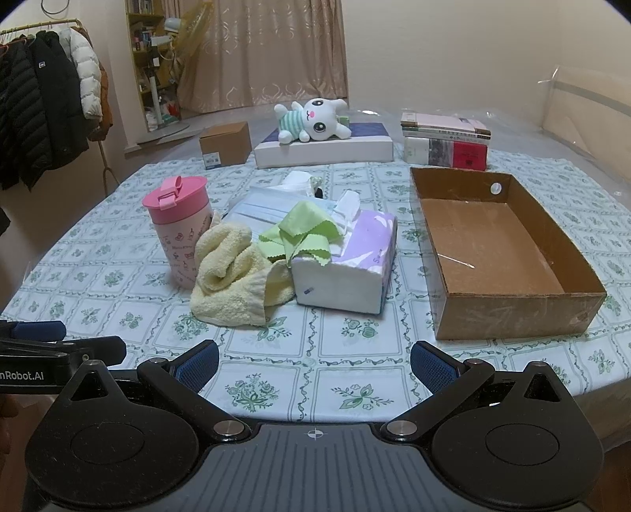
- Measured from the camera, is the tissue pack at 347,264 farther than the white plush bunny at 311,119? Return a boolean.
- False
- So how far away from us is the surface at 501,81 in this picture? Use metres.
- 1.141 metres
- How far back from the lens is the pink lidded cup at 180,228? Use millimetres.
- 338 millimetres
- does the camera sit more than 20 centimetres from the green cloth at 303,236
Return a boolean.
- True
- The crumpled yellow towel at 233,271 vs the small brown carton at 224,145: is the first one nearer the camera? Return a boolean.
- True
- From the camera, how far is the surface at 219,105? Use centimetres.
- 206.9 centimetres
